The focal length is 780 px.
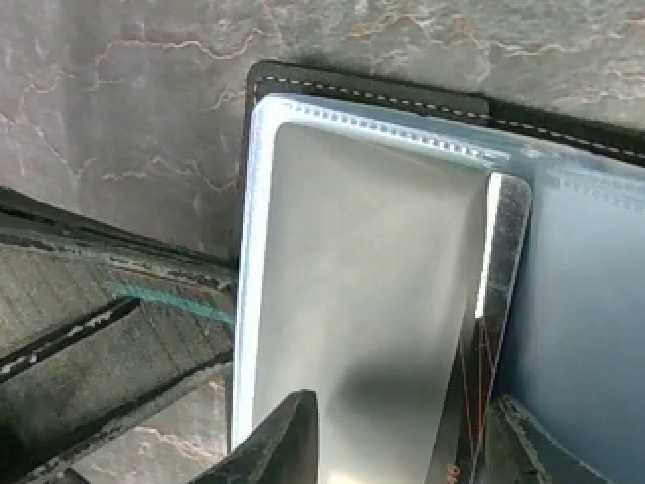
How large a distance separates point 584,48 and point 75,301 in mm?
116

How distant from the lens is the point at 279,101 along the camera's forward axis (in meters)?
0.157

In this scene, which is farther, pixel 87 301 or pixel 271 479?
pixel 87 301

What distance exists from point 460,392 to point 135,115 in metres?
0.132

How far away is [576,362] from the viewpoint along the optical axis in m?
0.129

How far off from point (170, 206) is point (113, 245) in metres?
0.048

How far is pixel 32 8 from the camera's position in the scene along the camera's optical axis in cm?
25.5

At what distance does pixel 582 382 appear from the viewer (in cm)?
12.8

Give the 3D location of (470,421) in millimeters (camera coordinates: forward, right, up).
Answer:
(137, 27, -33)

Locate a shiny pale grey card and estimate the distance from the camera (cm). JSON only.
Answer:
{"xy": [373, 297], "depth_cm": 14.6}

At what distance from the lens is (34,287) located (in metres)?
0.173

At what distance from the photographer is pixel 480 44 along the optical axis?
0.471 ft

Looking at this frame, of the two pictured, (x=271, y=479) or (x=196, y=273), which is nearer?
(x=271, y=479)

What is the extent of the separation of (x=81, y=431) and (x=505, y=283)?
104 mm

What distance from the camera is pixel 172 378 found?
179mm

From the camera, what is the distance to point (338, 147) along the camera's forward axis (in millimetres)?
148

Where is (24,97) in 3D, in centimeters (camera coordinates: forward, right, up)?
(26.9, -9.6, 4.6)

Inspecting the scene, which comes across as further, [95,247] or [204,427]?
[204,427]
